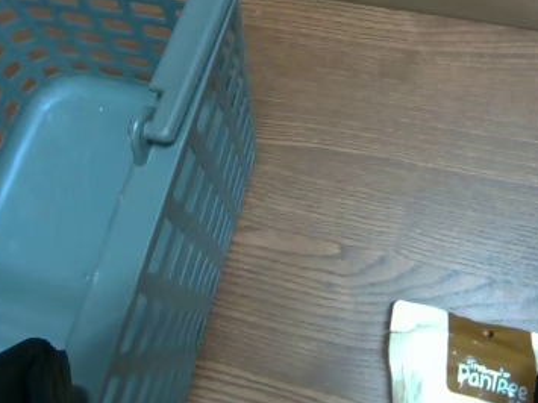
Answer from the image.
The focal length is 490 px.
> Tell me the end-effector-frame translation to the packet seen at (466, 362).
Right: 0.129 m, then down: 0.203 m, then forward: 0.205 m.
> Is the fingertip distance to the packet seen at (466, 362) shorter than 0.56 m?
Yes.
